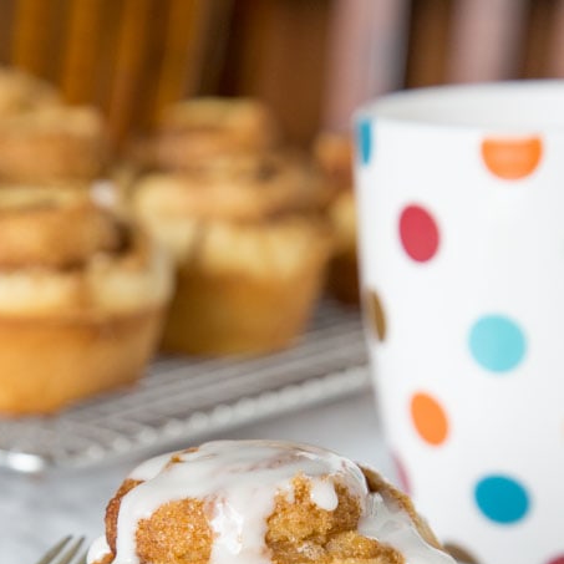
### How long is the muffin top at pixel [263, 511] at its longest point? Give it in centimeters. Tell me briefly.
The object referred to as the muffin top at pixel [263, 511] is roughly 6.4 centimeters long.

